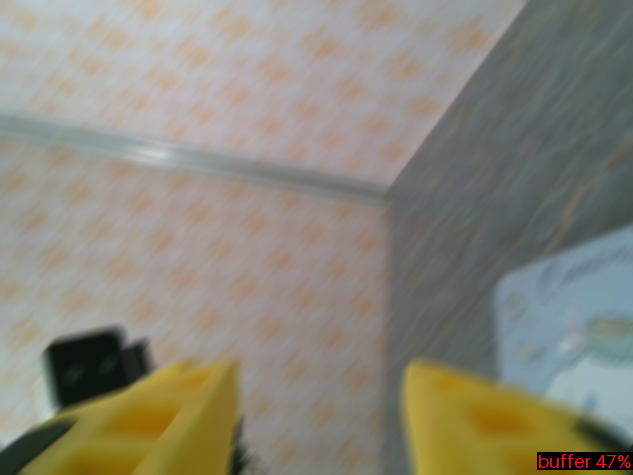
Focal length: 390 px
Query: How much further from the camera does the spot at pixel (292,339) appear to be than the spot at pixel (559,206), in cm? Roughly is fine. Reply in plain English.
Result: The spot at pixel (292,339) sits 43 cm further back.
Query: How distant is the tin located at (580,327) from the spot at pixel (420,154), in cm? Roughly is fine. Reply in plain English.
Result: Roughly 53 cm.
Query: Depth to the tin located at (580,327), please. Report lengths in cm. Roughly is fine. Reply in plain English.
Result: Looks like 20 cm.
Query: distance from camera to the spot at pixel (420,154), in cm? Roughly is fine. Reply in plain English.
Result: Depth: 70 cm.
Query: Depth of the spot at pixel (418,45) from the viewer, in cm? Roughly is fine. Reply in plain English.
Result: 53 cm, roughly.
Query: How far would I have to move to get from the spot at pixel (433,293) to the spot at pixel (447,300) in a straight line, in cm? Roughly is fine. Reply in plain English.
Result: My estimate is 4 cm.
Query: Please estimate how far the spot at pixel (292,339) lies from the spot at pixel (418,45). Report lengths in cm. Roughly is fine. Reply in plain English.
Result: They're about 56 cm apart.
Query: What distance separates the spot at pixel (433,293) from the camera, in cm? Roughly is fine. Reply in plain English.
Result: Maybe 55 cm.
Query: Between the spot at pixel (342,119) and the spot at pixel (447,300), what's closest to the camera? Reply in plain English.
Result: The spot at pixel (447,300), by the look of it.
